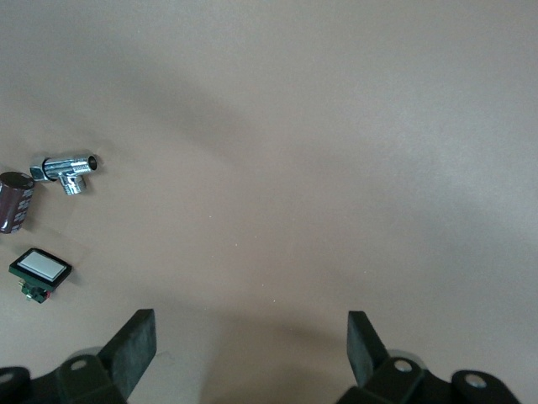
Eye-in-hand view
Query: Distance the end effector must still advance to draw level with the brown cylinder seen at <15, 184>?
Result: Roughly 0.164 m
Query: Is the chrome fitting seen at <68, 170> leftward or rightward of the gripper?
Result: Left
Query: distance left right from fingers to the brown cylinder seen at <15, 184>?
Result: 0.245 m left
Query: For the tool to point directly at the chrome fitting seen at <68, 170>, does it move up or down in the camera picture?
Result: Up
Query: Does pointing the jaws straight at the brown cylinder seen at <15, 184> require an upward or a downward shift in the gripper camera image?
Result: Up
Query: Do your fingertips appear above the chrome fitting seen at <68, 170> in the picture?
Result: No
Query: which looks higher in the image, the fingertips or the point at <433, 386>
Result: The fingertips
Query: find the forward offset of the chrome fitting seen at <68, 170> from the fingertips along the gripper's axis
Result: Roughly 0.158 m
